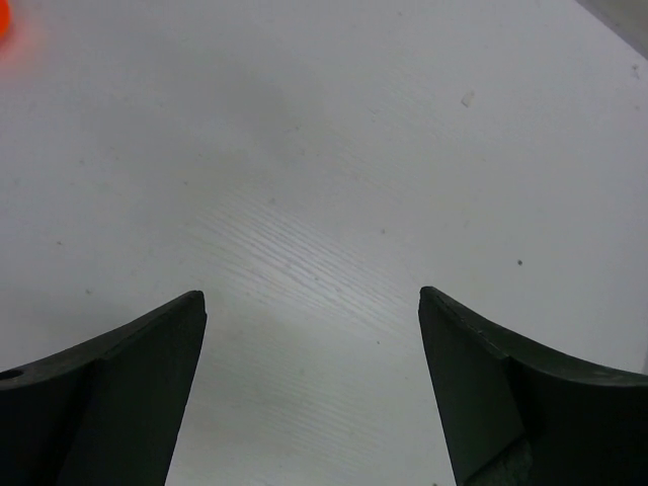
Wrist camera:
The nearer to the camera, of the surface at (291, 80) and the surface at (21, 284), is the surface at (21, 284).
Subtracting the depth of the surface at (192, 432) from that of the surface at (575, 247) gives 11.2cm.
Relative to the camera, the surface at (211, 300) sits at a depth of 26.5cm.
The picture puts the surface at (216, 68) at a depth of 28.6cm.
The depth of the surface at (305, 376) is 27.7cm.
